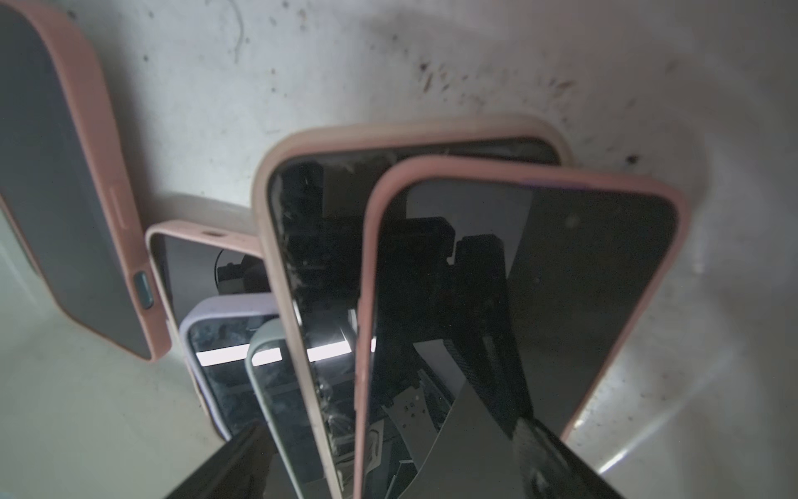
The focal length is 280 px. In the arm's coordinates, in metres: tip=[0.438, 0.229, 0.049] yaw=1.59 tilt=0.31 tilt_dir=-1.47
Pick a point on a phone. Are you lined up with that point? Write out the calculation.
Phone: at (67, 205)
Spot straight below the gripper: (418, 351)
Error right in the picture: about -0.152 m
Error up in the picture: about 0.054 m
Picture right, in the arm's axes = (cos(yaw), sin(yaw)) = (cos(1.59), sin(1.59)) = (-0.019, 1.000)
Picture up, in the arm's axes = (-sin(yaw), cos(yaw)) = (-1.000, -0.019)
Move = error right * picture right + error up * picture up = -0.152 * (-0.019, 1.000) + 0.054 * (-1.000, -0.019) = (-0.051, -0.153) m
Goal = tip + move = (0.438, 0.229) + (-0.051, -0.153) = (0.387, 0.076) m
Distance to move = sqrt((-0.051)^2 + (-0.153)^2) = 0.161 m
Lined up (within 0.02 m)? 0.161 >= 0.02, so no
